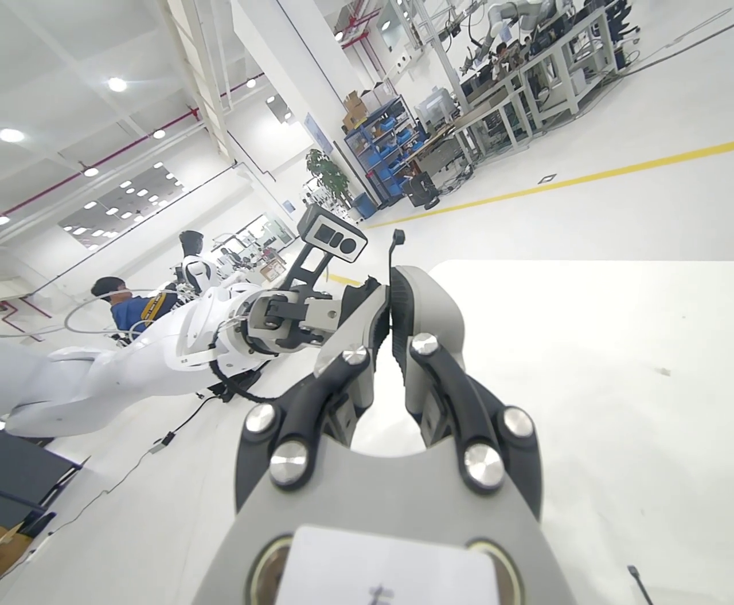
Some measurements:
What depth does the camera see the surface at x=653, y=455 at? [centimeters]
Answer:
22.6
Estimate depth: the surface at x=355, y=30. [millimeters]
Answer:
5796
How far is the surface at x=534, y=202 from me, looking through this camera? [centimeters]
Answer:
206.3
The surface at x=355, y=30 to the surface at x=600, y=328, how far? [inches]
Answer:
316.2
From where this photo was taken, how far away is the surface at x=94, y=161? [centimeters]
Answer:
510.8
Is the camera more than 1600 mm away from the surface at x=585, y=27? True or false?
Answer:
True.
